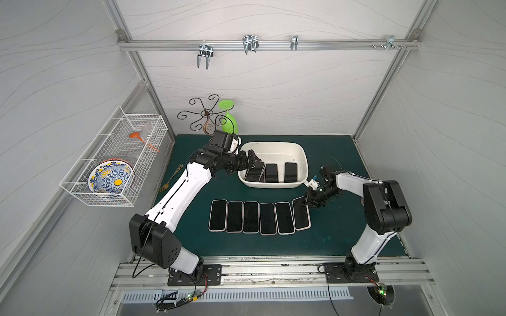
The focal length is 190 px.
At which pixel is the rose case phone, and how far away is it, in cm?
(235, 210), 92.0 cm
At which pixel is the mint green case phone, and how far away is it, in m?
(250, 217), 0.890 m
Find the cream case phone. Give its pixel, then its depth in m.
(283, 213), 0.904 m
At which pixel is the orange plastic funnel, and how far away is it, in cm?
(135, 134), 79.9 cm
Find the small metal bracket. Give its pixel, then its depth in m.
(293, 46), 0.796 m
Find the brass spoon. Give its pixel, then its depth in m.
(164, 186), 0.997 m
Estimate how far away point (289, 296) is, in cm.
71.0
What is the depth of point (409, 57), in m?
0.856
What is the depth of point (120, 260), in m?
0.779
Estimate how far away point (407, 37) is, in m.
0.817
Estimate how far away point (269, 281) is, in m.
0.741
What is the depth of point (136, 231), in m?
0.419
